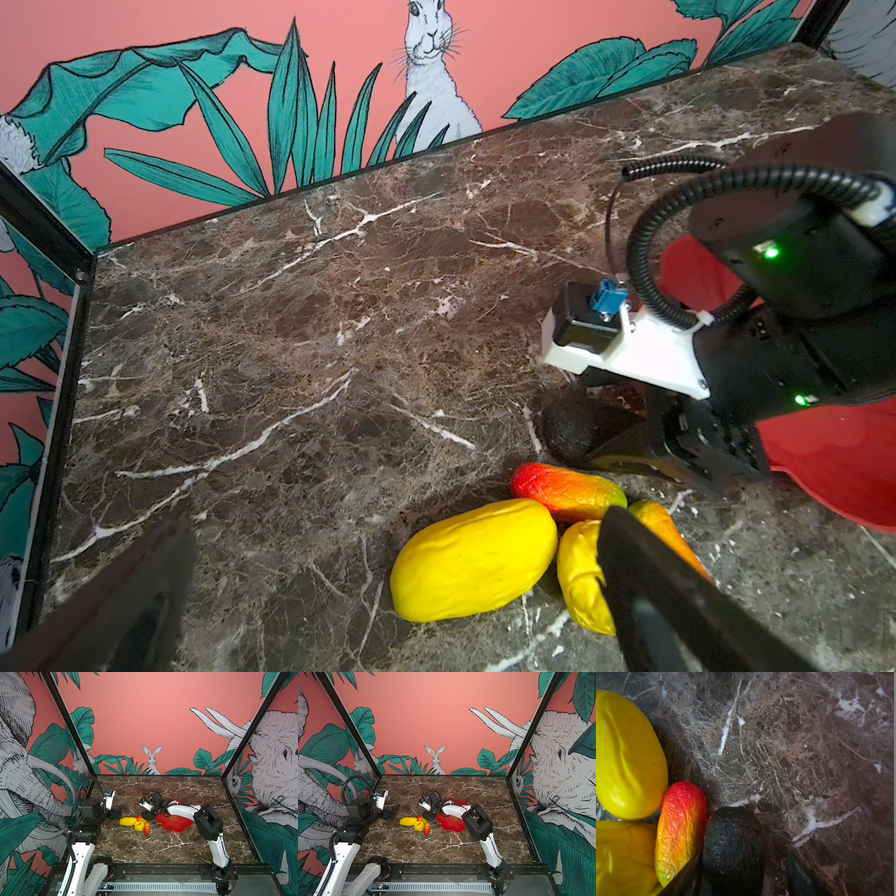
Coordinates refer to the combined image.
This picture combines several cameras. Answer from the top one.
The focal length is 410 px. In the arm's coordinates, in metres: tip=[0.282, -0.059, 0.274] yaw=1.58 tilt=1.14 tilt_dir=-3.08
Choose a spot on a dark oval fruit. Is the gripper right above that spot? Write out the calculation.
Dark oval fruit: pixel (570, 428)
Where the gripper would land: (431, 604)
Gap right in the image ≈ 0.126 m
Gap up in the image ≈ 0.113 m
Image right, in the arm's axes = (cos(yaw), sin(yaw)) = (cos(1.58), sin(1.58)) = (-0.009, 1.000)
Image up, in the arm's axes = (-sin(yaw), cos(yaw)) = (-1.000, -0.009)
Move = gap right * image right + gap up * image up = 0.126 * (-0.009, 1.000) + 0.113 * (-1.000, -0.009) = (-0.114, 0.125) m
Goal = tip + move = (0.282, -0.059) + (-0.114, 0.125) = (0.168, 0.066) m
Length of the move = sqrt((-0.114)^2 + 0.125^2) = 0.169 m
Lined up (within 0.02 m)? 0.169 >= 0.02, so no
